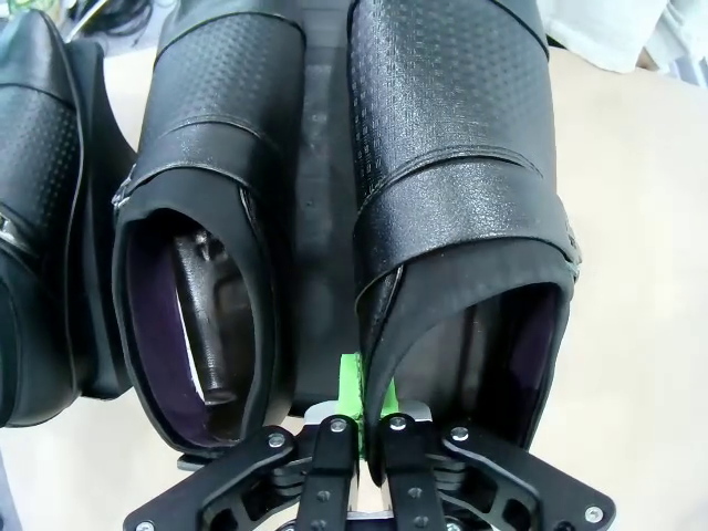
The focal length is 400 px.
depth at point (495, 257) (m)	0.09
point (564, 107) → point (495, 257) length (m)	0.31
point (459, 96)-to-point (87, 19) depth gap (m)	1.05
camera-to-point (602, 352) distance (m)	0.29
